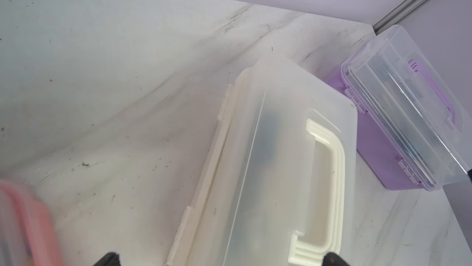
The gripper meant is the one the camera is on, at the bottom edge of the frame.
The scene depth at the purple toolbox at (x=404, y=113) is 14 inches.
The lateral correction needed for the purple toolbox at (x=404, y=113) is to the right.
